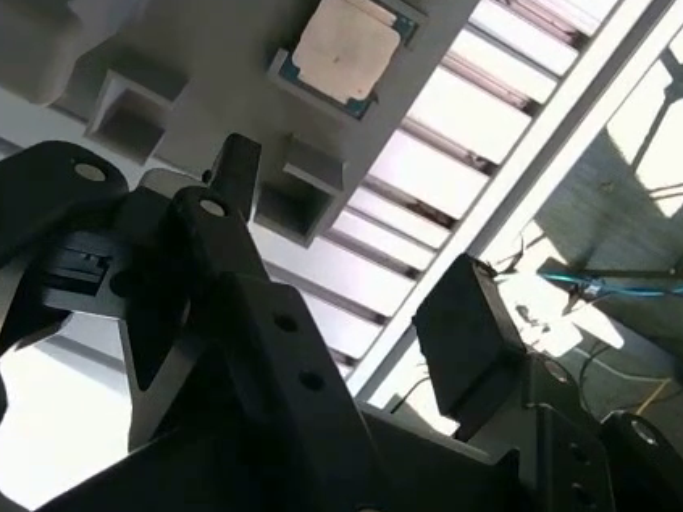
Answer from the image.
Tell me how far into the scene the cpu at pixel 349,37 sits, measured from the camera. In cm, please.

30.9 centimetres

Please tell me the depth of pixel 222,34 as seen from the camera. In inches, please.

12.6 inches

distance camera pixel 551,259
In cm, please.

137.0 centimetres

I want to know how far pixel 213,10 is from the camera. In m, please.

0.314 metres

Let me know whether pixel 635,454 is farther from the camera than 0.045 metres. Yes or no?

yes

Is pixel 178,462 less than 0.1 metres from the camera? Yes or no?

yes

